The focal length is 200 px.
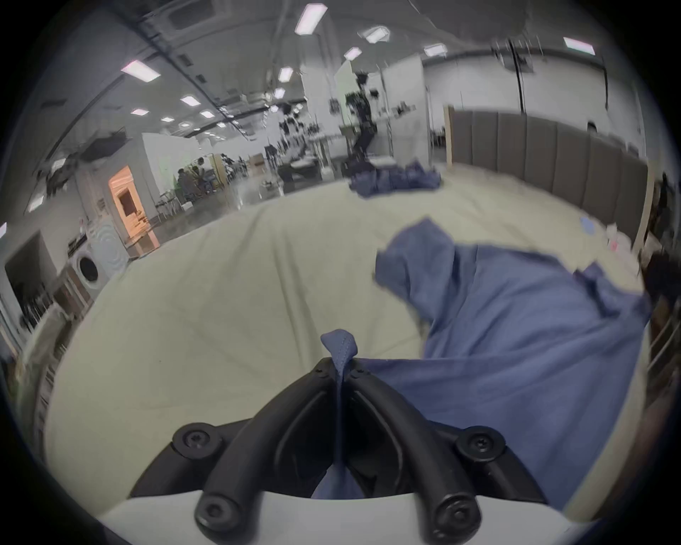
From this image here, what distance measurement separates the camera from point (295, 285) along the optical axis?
0.290m

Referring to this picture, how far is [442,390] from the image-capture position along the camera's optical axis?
134 mm

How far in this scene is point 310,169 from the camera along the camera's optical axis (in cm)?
355.8

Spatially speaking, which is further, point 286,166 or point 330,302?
point 286,166

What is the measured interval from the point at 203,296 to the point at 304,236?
0.788 feet

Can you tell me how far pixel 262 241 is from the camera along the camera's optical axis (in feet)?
1.485

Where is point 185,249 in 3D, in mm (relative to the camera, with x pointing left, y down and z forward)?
(527, -80, 552)

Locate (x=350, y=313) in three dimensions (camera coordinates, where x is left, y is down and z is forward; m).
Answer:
(-0.012, 0.046, 0.232)

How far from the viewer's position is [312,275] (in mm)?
304

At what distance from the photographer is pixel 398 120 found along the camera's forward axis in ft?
8.166

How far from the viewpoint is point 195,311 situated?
0.913 ft

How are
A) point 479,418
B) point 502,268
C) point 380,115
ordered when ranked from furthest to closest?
point 380,115, point 502,268, point 479,418

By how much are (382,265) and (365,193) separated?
392mm

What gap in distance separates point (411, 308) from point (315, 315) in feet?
0.376

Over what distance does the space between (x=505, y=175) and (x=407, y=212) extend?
2.452 feet

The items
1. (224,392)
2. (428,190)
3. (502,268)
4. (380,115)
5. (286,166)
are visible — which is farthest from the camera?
(286,166)

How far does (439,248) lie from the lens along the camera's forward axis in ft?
0.880

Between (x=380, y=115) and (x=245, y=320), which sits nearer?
(x=245, y=320)

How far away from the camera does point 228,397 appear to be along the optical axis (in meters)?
0.158

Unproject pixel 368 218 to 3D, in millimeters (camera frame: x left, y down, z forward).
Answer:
(-65, -127, 448)

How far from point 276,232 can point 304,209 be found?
0.153 meters

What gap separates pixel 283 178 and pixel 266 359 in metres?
4.015

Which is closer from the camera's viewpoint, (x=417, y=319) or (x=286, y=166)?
(x=417, y=319)
